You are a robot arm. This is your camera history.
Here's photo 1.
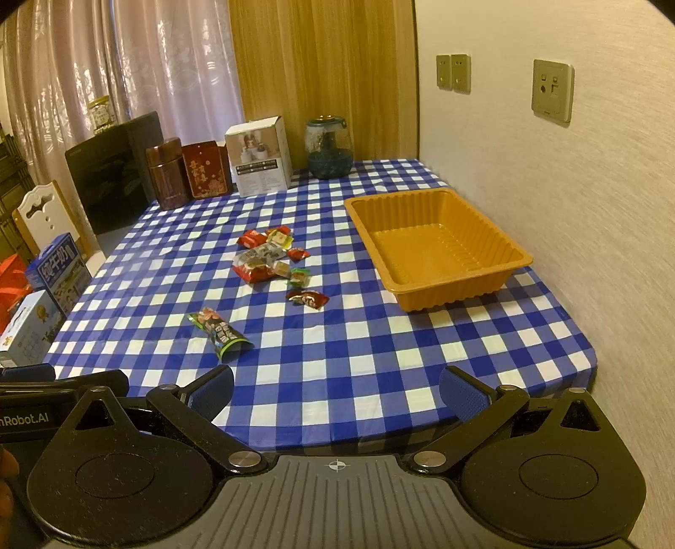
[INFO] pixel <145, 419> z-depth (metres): 0.073
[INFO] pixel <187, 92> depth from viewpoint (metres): 1.336
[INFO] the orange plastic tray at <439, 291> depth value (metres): 0.377
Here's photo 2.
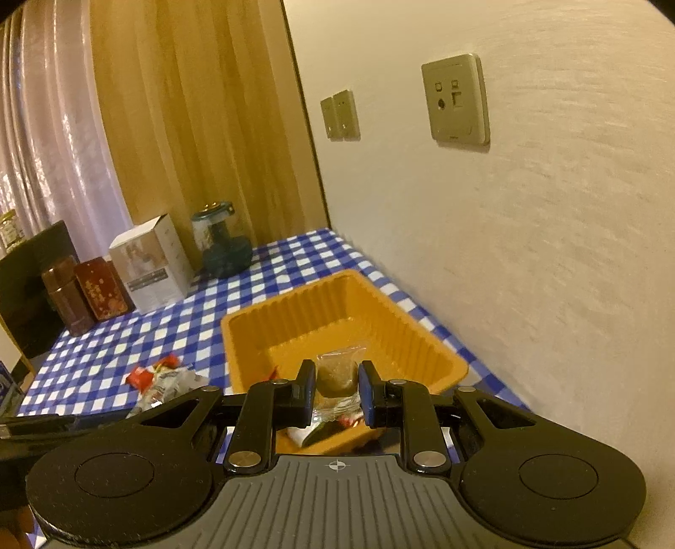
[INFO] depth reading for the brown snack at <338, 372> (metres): 0.132
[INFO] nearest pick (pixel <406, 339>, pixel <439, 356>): pixel <439, 356>
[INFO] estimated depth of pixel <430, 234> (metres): 0.392
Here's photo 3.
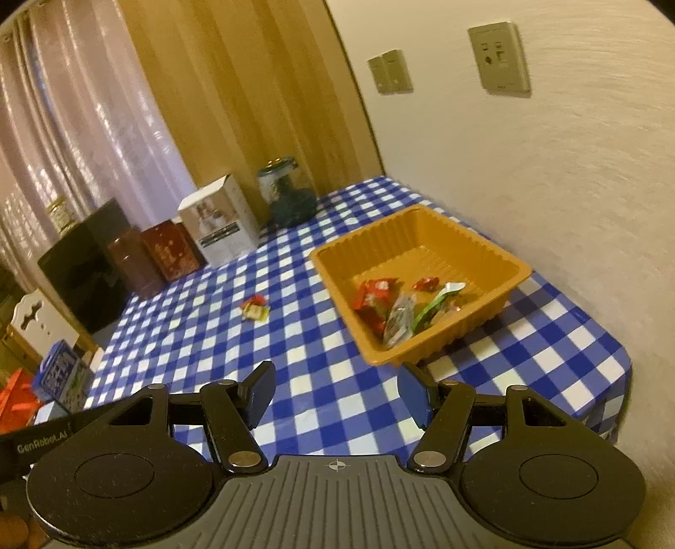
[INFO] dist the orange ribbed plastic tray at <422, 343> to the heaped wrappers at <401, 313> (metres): 0.082
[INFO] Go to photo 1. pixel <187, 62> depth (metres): 1.226
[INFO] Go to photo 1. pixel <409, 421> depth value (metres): 0.290
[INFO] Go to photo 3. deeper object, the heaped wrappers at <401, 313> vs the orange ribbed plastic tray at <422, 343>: heaped wrappers
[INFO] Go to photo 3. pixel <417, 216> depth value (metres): 0.515
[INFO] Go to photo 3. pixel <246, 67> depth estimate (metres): 0.635
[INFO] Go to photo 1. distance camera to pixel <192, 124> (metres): 1.463
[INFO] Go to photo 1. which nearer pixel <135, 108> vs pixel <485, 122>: pixel <485, 122>
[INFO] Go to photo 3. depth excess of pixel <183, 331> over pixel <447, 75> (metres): 0.216
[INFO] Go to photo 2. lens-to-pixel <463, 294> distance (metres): 0.358
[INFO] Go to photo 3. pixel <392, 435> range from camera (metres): 0.292
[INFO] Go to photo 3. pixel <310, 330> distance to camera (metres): 0.465
